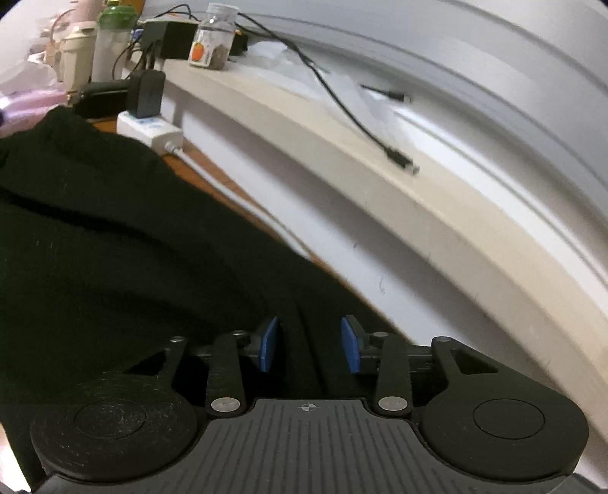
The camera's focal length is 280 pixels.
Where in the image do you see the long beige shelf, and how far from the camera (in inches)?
(342,151), 7 inches
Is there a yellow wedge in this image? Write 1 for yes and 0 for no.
0
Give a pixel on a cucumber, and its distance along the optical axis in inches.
not in this picture
